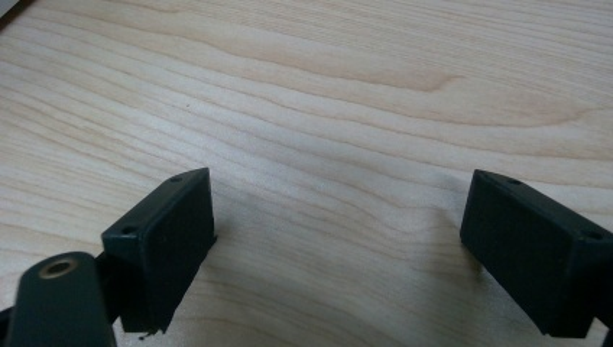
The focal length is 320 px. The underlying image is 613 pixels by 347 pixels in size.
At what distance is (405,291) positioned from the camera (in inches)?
3.68

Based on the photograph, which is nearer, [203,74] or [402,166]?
[402,166]

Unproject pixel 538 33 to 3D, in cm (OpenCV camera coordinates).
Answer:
(10.7, -6.4, 14.4)

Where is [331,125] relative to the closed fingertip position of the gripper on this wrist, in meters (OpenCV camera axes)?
(0.001, -0.025, 0.009)

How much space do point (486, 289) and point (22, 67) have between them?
0.201 metres

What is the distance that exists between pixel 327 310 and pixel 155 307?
0.048m

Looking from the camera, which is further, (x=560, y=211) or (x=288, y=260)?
(x=288, y=260)

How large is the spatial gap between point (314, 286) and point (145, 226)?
5.3 centimetres

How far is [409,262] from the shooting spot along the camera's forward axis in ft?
0.319

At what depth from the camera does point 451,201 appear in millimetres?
106

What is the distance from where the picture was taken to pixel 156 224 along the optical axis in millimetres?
63

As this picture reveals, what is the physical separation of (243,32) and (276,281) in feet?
0.370

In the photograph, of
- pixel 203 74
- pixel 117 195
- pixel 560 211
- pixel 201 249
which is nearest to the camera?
pixel 560 211

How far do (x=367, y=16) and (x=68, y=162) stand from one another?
14.2 centimetres

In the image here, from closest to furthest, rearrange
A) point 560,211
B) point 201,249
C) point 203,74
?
1. point 560,211
2. point 201,249
3. point 203,74

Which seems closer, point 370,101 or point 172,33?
point 370,101

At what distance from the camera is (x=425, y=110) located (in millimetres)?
124

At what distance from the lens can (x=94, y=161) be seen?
0.115 m

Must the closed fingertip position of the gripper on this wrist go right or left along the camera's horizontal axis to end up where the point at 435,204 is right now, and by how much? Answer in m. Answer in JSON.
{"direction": "right", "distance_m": 0.035}

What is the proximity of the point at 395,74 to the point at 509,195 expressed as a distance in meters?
0.078

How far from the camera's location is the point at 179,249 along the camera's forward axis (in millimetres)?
72

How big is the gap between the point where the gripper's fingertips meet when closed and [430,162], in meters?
0.037

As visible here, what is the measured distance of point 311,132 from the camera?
4.72 inches

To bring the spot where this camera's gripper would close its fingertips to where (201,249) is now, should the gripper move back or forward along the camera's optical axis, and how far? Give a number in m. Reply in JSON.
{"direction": "back", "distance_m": 0.026}

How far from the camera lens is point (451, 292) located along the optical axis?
0.306 feet

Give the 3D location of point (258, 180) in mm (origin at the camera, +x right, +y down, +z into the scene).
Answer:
(-17, 2, 111)

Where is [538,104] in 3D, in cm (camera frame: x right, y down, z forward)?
(9.3, -2.7, 12.5)
